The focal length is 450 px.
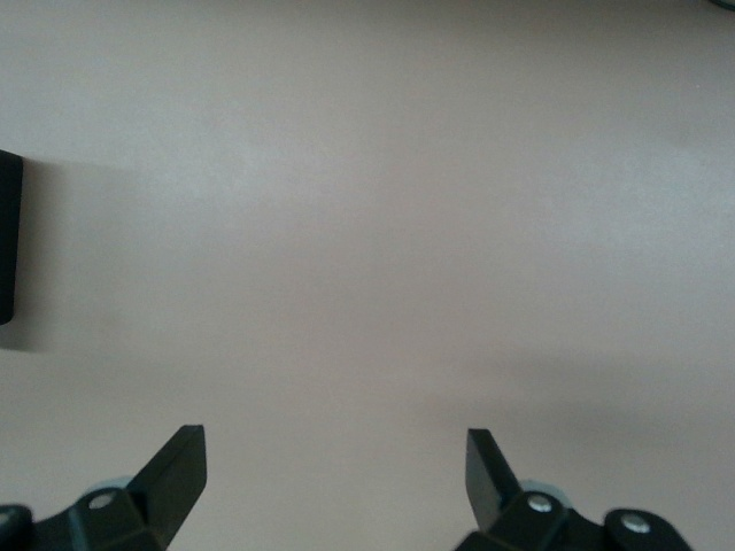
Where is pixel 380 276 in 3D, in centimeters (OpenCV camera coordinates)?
(1.3, -0.2, 55.9)

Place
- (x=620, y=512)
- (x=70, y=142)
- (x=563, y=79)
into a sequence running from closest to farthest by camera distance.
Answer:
(x=620, y=512) < (x=563, y=79) < (x=70, y=142)

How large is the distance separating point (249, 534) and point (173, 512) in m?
0.556

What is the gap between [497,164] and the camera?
541 mm

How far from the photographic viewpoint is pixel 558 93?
0.530 m

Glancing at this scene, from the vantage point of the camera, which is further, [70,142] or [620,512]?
[70,142]

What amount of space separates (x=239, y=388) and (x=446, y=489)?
0.986 feet

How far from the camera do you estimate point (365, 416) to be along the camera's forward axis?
57.4 cm

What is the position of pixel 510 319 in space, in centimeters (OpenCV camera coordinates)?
(17.5, 5.3, 55.6)

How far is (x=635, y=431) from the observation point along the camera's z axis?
560 mm

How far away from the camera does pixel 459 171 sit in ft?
1.783

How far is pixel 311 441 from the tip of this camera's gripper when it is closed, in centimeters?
45.0

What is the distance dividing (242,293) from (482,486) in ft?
1.592

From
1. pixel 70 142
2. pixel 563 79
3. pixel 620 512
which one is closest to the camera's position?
pixel 620 512

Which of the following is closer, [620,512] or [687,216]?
[620,512]

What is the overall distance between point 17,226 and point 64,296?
4.22 inches

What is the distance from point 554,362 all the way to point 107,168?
0.619 meters

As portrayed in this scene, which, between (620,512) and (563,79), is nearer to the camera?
(620,512)

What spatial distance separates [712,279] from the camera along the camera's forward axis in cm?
54.1

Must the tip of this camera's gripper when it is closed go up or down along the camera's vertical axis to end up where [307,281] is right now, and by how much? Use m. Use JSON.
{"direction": "up", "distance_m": 0.054}

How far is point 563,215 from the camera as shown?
543mm

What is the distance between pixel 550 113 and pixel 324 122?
27.4 centimetres

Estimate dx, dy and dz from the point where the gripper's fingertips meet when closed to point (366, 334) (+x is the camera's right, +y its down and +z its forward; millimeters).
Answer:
(6, 13, 402)

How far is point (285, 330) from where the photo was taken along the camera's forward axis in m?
0.570

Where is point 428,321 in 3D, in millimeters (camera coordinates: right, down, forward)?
(74, 56, 561)

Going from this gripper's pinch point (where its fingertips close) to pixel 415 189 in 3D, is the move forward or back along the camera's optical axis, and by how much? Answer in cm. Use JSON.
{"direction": "forward", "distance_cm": 38.4}

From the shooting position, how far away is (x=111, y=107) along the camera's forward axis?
21.90 inches
